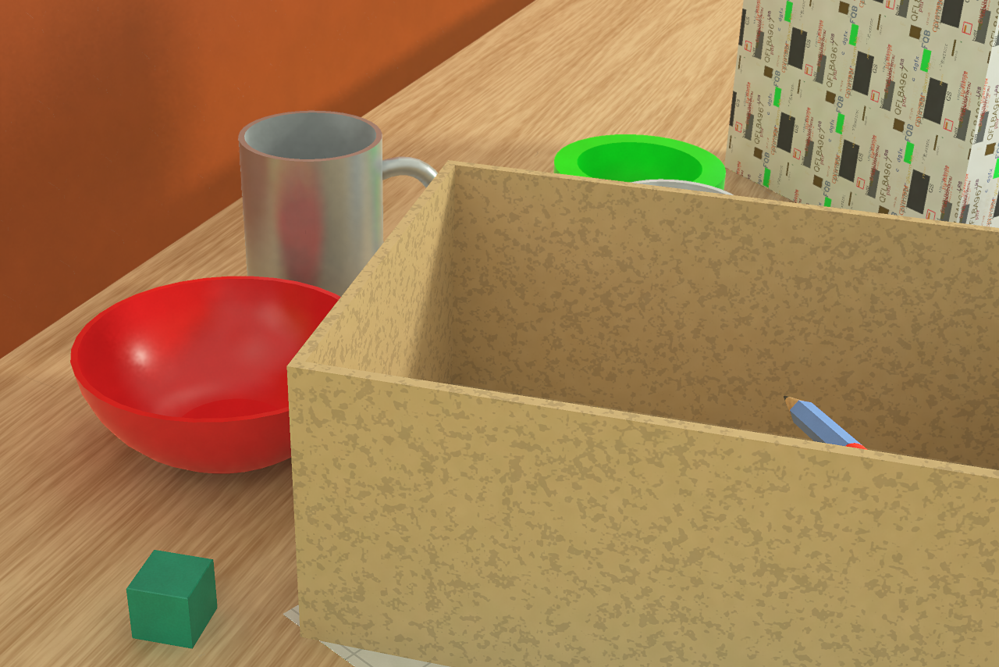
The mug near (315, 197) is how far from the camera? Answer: 0.693 metres
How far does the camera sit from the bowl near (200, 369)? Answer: 0.687 metres
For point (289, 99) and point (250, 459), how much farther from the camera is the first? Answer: 0.548 metres
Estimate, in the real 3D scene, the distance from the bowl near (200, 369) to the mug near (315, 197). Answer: 0.102 metres
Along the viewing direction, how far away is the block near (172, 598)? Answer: 0.518 metres
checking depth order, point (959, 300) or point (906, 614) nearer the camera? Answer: Point (906, 614)
